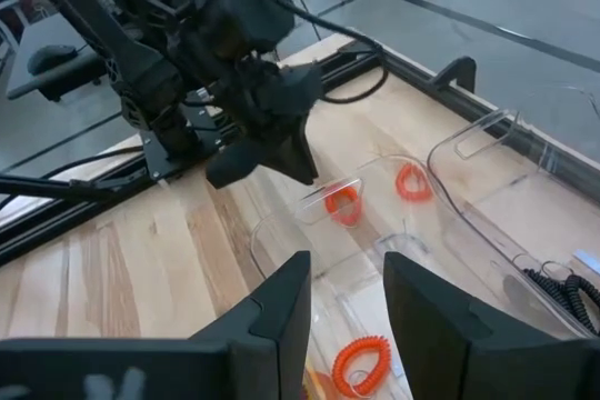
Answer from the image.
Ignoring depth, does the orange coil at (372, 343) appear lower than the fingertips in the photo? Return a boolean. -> True.
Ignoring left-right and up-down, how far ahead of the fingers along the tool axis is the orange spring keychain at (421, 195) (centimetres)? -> 30.6 cm more.
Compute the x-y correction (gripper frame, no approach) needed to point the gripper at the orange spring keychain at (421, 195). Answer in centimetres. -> To line the gripper up with the orange spring keychain at (421, 195) in its own frame, it should move 11.6 cm right and 8.5 cm down.
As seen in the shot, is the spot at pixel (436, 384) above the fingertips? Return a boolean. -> False.
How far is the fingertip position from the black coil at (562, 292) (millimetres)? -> The black coil at (562, 292) is 289 mm away.
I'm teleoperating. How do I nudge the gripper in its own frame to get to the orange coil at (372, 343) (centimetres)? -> In the gripper's frame, the offset from the fingertips to the orange coil at (372, 343) is 4.2 cm right, 17.9 cm down and 16.5 cm forward.
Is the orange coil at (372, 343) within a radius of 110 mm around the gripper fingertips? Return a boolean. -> false
